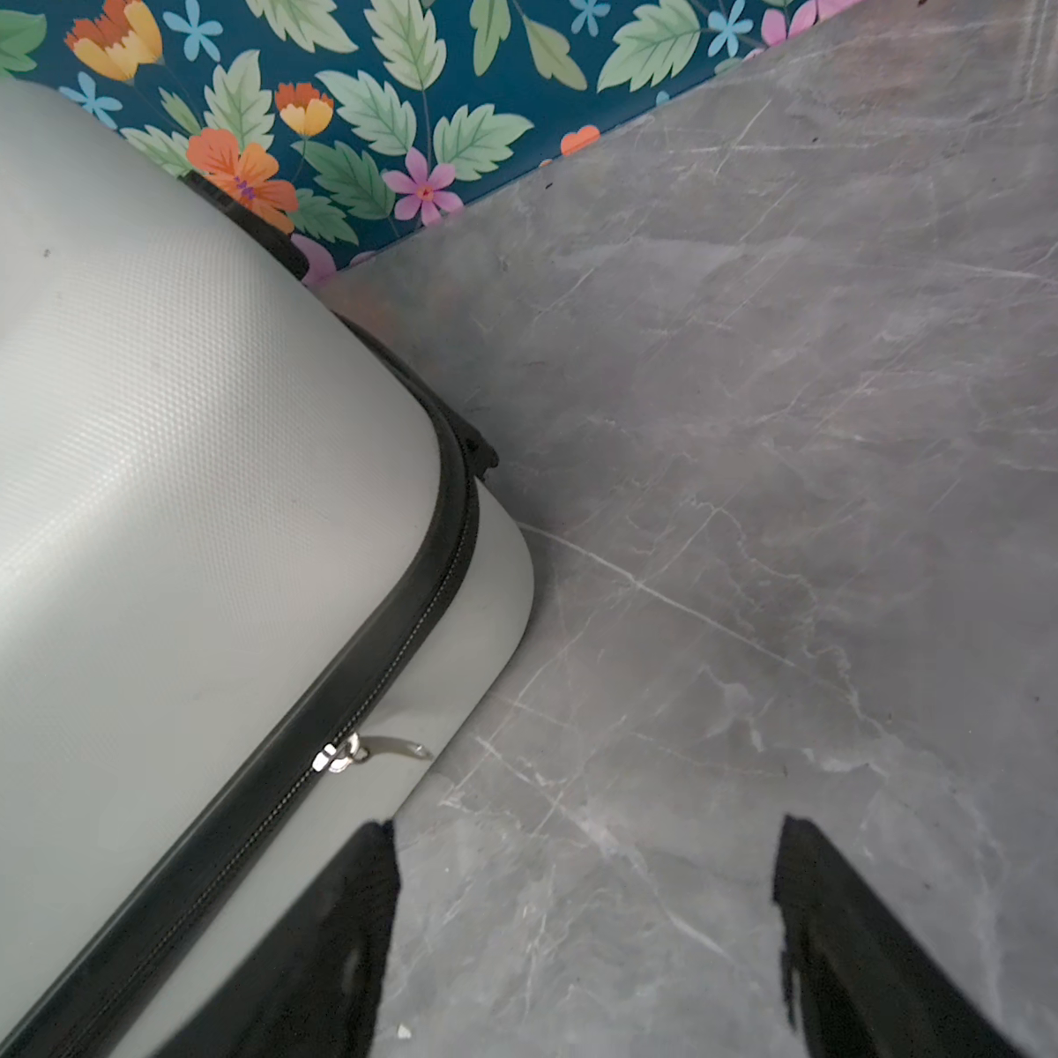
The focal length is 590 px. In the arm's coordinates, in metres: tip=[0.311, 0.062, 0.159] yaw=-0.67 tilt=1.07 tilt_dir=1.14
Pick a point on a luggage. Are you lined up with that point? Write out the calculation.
Luggage: at (115, 582)
Where the gripper would land if it went straight down: (740, 875)
Gap right in the image ≈ -0.099 m
Gap up in the image ≈ 0.051 m
Image right, in the arm's axes = (cos(yaw), sin(yaw)) = (cos(-0.67), sin(-0.67)) = (0.784, -0.621)
Image up, in the arm's axes = (-sin(yaw), cos(yaw)) = (0.621, 0.784)
Move = gap right * image right + gap up * image up = -0.099 * (0.784, -0.621) + 0.051 * (0.621, 0.784) = (-0.046, 0.101) m
Target = tip + move = (0.311, 0.062) + (-0.046, 0.101) = (0.265, 0.163) m
Length of the move = sqrt((-0.046)^2 + 0.101^2) = 0.111 m
Lined up (within 0.02 m)? 0.111 >= 0.02, so no
